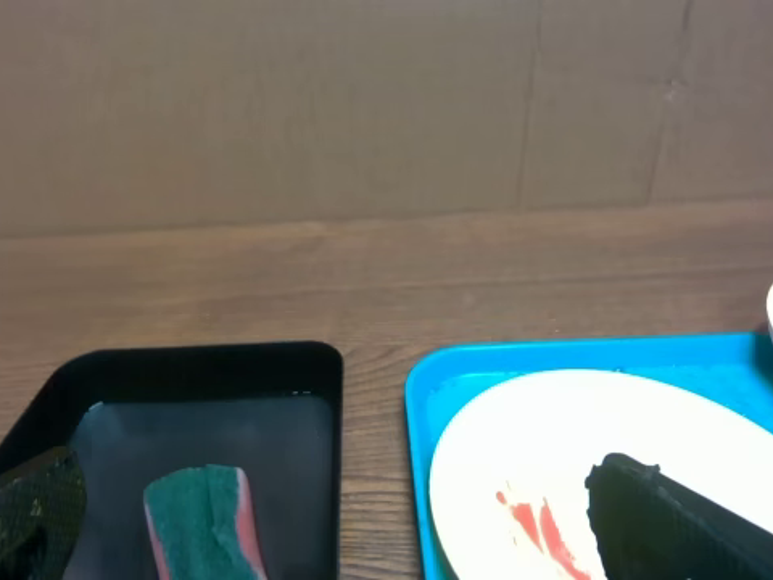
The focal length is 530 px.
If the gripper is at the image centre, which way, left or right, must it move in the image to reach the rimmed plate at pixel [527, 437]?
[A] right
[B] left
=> A
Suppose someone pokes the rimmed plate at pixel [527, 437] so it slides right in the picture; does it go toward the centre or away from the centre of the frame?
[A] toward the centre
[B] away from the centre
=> B
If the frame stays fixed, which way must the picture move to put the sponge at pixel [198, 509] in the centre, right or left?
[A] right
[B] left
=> A
